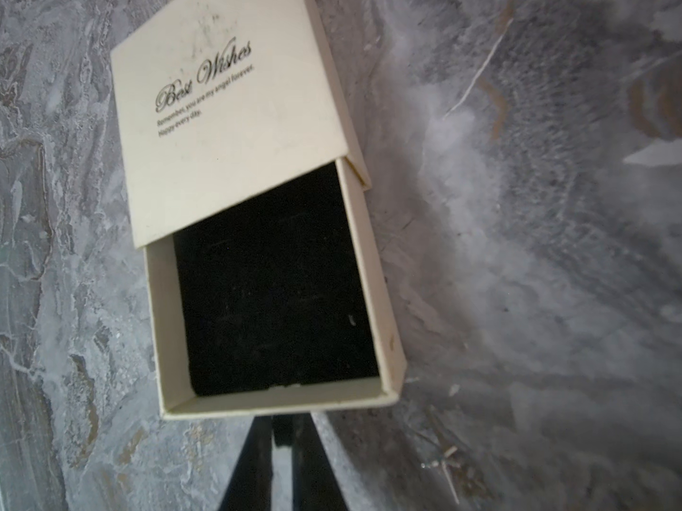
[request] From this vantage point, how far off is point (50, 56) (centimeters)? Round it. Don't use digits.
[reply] eighteen centimetres
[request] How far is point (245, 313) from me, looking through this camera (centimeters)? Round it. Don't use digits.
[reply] eleven centimetres
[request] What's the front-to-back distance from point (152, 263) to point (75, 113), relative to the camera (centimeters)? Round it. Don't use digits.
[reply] six centimetres
